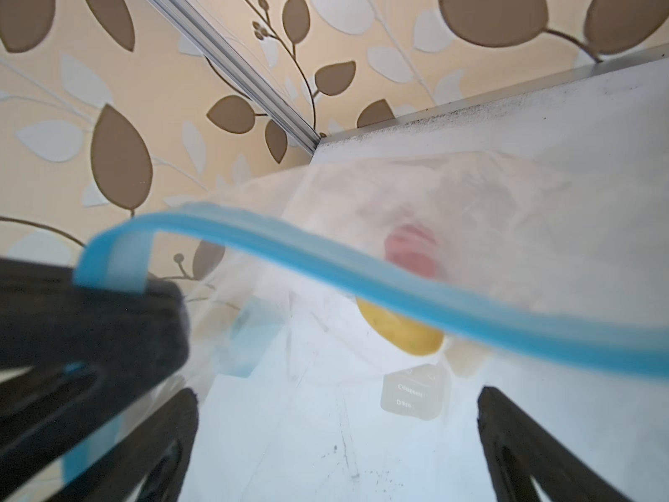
Looking at this photo, what's the depth of point (74, 48)?
a) 41.5 cm b) 76.2 cm c) 140.1 cm d) 22.6 cm
Answer: a
Range to point (39, 126)?
a) 40.2 cm b) 74.6 cm
Answer: a
Which is further into the scene, point (580, 22) or point (114, 190)?
a) point (580, 22) b) point (114, 190)
Answer: b
How far into the scene is point (380, 448), counting from the camera?
a) 173.4 cm b) 28.6 cm c) 52.1 cm d) 95.0 cm
Answer: b
